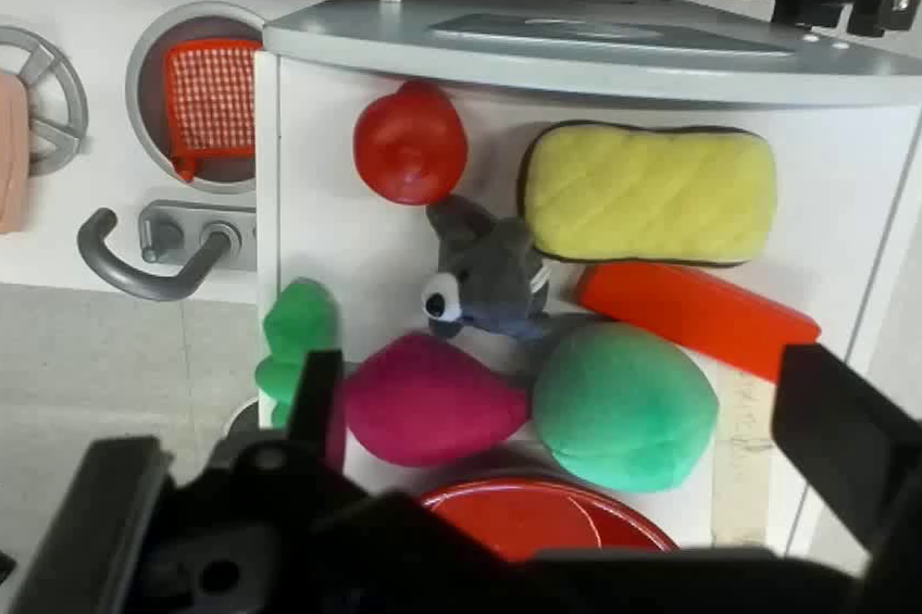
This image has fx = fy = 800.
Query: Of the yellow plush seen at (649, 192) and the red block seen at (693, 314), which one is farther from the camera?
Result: The red block is more distant.
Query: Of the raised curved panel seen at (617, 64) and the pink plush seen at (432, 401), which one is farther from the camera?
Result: The pink plush is more distant.
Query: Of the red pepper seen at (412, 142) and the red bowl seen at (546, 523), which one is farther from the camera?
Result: The red bowl is more distant.
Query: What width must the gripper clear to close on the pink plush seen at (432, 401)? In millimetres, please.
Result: Close to 62 millimetres.
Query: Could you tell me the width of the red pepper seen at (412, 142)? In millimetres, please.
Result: About 39 millimetres, judging by the image.
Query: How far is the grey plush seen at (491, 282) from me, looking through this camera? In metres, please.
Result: About 0.278 metres.
